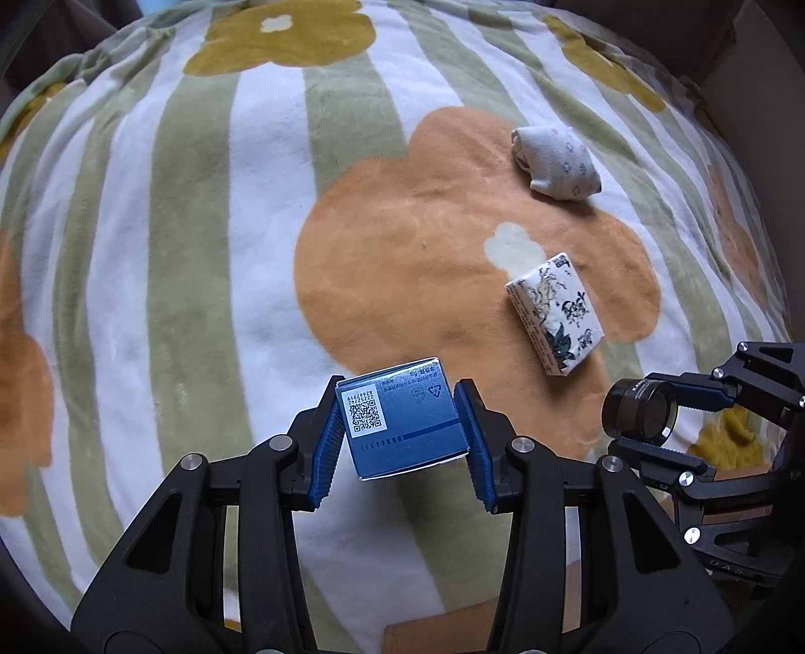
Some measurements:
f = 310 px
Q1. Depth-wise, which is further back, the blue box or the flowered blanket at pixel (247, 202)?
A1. The flowered blanket

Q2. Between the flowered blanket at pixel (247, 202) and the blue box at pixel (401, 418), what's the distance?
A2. 184 mm

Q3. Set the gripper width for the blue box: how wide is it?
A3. 36 mm

